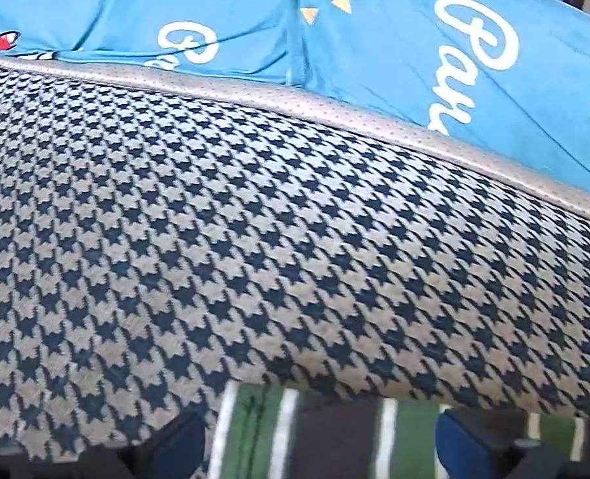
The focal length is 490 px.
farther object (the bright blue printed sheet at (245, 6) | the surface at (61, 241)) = bright blue printed sheet at (245, 6)
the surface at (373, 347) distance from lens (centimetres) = 25.9
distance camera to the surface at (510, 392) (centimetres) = 24.0
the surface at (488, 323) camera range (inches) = 10.8
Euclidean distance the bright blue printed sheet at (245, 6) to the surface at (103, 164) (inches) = 8.7
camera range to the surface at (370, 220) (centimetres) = 33.8
